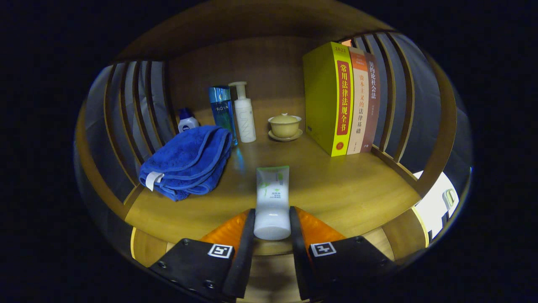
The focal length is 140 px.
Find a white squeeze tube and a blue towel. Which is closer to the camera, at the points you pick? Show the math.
White squeeze tube: pixel (271, 221), depth ≈ 10.9 cm
Blue towel: pixel (193, 156), depth ≈ 20.0 cm
Comparison: 10.9 < 20.0
Answer: white squeeze tube
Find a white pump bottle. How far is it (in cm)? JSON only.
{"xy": [241, 103], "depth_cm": 31.5}
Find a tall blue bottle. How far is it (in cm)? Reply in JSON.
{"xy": [219, 91], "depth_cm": 26.8}
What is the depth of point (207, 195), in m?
0.20
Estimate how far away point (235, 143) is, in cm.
36.4
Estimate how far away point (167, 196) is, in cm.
18.4
